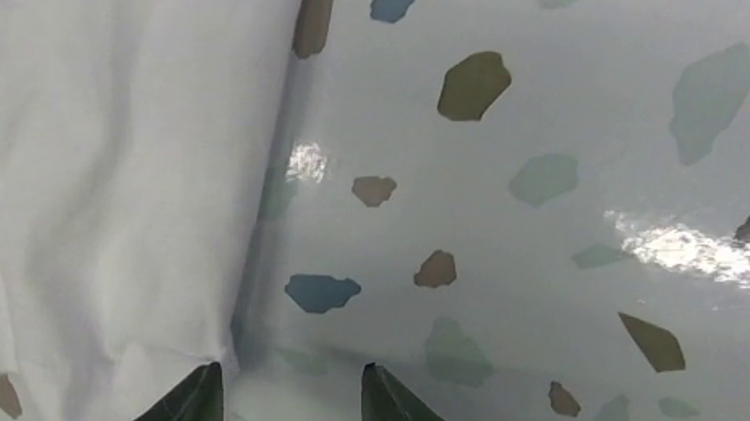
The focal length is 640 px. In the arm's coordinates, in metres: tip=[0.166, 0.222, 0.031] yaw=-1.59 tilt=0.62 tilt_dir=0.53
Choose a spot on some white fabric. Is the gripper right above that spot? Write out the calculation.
White fabric: pixel (21, 99)
Going straight down, the gripper lands at: (321, 344)
Gap right in the image ≈ -0.084 m
Gap up in the image ≈ 0.061 m
Image right, in the arm's axes = (cos(yaw), sin(yaw)) = (cos(-1.59), sin(-1.59)) = (-0.019, -1.000)
Image up, in the arm's axes = (-sin(yaw), cos(yaw)) = (1.000, -0.019)
Move = gap right × image right + gap up × image up = -0.084 × (-0.019, -1.000) + 0.061 × (1.000, -0.019) = (0.063, 0.083) m
Target = tip + move = (0.166, 0.222) + (0.063, 0.083) = (0.229, 0.305) m
Length of the move = √(0.063² + 0.083²) = 0.104 m
Lined up (within 0.02 m)? 0.104 ≥ 0.02, so no
